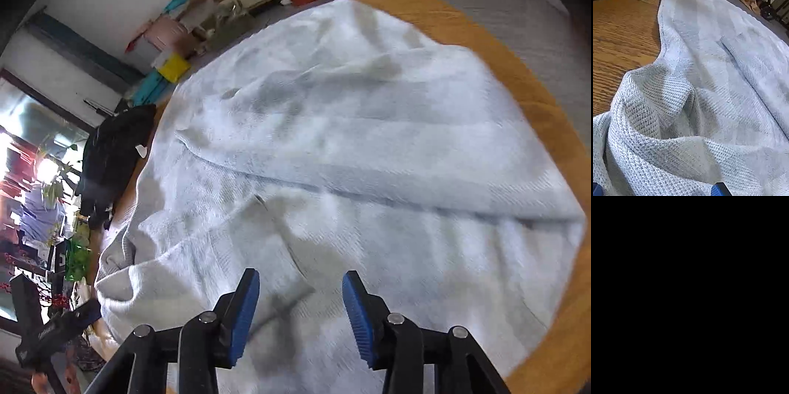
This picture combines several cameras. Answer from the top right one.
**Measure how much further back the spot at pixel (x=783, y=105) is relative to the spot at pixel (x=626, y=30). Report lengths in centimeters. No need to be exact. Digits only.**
7

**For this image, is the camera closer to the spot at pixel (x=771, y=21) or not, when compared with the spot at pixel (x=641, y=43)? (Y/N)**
N

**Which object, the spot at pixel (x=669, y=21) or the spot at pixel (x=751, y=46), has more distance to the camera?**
spot at pixel (x=751, y=46)

